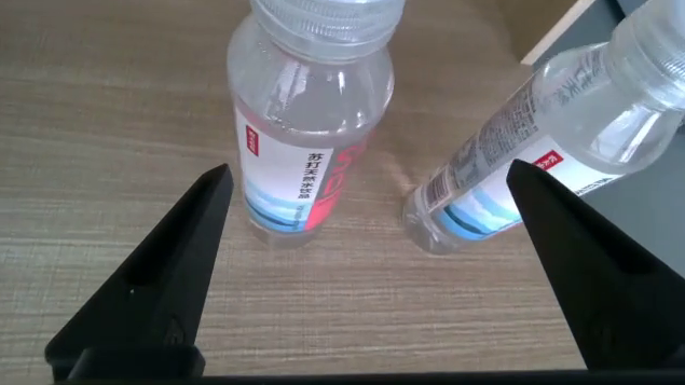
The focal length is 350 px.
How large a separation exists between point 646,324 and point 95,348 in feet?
0.352

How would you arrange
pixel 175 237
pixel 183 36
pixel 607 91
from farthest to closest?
pixel 183 36, pixel 607 91, pixel 175 237

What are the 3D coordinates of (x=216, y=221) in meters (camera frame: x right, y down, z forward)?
(-0.039, 0.009, 0.108)

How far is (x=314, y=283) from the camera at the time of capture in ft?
0.820

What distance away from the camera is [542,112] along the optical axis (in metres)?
0.142

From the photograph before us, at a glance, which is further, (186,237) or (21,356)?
(21,356)

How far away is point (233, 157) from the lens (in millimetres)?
276

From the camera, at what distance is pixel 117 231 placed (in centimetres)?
24.0

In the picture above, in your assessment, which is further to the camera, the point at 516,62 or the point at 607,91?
the point at 516,62

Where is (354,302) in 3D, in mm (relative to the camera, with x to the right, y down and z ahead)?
(9, 78, 250)

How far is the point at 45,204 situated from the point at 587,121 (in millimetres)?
314

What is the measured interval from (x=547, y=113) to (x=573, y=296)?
0.259 ft

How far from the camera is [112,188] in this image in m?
0.250

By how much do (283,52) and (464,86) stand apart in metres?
0.292

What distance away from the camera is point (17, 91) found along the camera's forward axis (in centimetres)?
26.0

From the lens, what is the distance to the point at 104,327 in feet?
0.224

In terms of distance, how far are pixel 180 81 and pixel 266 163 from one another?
199 mm

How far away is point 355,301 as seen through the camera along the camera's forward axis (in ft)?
0.823

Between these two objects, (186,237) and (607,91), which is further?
(607,91)

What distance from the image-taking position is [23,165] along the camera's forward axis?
0.242 meters

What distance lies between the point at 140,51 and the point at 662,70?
0.332 metres

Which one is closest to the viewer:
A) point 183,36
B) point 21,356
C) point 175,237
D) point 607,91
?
point 175,237

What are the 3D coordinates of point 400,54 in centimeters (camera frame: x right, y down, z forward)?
(5.8, -13.8, 35.0)
